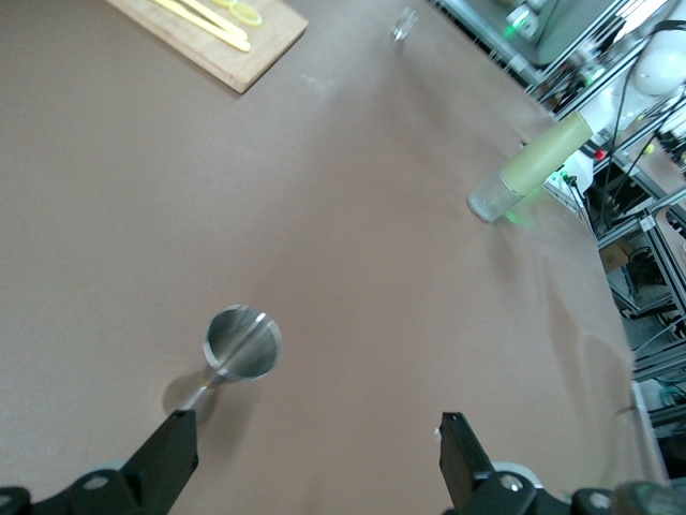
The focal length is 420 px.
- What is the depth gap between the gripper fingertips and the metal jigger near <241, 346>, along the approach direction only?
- 105 millimeters
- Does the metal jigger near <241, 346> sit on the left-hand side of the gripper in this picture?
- Yes
